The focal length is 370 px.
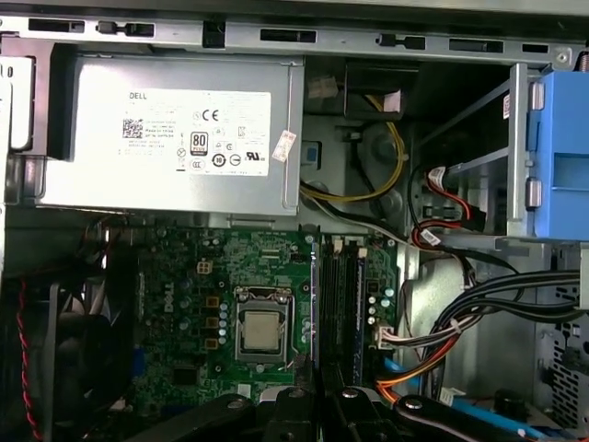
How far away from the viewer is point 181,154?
7.21 inches

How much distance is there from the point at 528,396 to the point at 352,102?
0.334 meters

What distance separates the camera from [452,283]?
0.339 m

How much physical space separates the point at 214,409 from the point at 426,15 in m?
0.186

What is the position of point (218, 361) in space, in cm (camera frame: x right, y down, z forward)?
(-6.6, 12.0, 32.1)

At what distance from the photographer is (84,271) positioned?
21.7 centimetres

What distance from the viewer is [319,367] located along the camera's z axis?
0.450 ft

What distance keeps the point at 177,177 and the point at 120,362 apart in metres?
0.159

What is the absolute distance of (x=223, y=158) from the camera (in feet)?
0.601

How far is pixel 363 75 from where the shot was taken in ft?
0.605

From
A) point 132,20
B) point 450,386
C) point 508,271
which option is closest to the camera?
point 132,20

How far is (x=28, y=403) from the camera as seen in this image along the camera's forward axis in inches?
6.89

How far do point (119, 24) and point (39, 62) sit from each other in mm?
42

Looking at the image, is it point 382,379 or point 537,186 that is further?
point 382,379

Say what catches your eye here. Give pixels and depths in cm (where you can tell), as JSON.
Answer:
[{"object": "ram", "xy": [315, 295]}, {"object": "processor socket", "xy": [262, 332], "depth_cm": 31.7}, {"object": "power supply", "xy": [167, 129], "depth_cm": 18.3}]

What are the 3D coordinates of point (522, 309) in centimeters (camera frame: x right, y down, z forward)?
(15.1, 5.5, 23.8)

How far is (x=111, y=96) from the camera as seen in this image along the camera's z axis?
18.3 centimetres

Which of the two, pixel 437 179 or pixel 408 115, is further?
pixel 408 115
